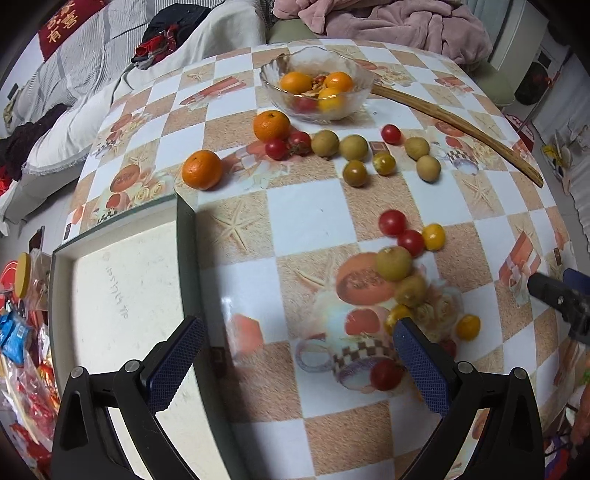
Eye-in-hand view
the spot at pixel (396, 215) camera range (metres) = 0.162
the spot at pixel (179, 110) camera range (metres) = 0.250
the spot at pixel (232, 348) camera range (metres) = 0.155
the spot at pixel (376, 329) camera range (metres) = 0.155
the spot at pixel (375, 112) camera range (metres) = 0.227
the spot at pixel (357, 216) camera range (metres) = 0.184
